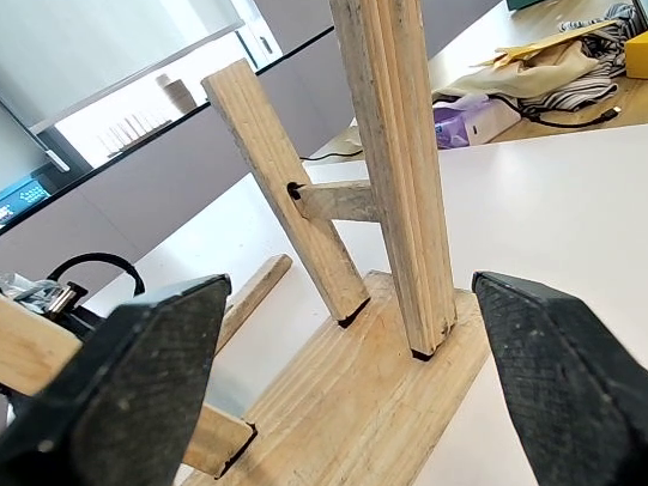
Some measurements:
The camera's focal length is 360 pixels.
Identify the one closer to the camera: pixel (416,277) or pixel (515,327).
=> Pixel (515,327)
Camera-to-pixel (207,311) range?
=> 9.1 centimeters
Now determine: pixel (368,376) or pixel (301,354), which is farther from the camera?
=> Pixel (301,354)
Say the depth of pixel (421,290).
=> 19.4 centimeters
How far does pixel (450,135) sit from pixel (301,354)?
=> 40.1 centimeters
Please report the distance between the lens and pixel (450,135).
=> 53.8 centimeters
